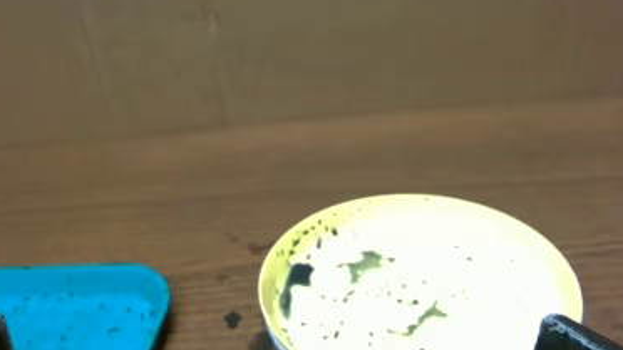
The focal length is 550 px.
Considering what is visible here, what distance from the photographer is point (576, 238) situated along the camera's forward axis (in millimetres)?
396

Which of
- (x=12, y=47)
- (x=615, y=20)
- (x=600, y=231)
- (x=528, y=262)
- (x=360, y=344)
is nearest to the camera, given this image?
(x=360, y=344)

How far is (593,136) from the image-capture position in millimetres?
516

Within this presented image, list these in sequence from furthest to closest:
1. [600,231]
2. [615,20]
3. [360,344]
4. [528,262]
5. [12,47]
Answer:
[12,47], [615,20], [600,231], [528,262], [360,344]

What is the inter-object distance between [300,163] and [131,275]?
211mm

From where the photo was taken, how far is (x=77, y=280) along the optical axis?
39.9 cm

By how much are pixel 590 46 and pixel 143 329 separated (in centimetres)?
49.2

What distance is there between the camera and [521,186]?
46.0 cm

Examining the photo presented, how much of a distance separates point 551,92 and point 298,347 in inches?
16.17

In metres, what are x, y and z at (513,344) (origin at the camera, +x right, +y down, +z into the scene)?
(0.110, 0.092, 0.312)

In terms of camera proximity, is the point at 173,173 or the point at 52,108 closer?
the point at 173,173

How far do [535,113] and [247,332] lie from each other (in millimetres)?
385

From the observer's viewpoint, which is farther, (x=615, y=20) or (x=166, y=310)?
(x=615, y=20)

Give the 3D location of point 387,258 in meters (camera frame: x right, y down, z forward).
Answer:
(0.052, 0.057, 0.386)

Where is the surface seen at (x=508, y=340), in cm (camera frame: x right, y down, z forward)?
(10.8, 9.1, 31.3)

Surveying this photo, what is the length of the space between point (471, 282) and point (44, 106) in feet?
1.776

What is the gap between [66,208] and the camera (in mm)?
520

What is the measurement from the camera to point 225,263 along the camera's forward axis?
1.369 feet

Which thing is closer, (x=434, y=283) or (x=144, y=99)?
(x=434, y=283)

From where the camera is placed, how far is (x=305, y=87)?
1.980 feet

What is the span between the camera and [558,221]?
0.415m

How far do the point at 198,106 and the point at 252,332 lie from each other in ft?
1.124

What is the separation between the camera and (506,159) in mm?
500
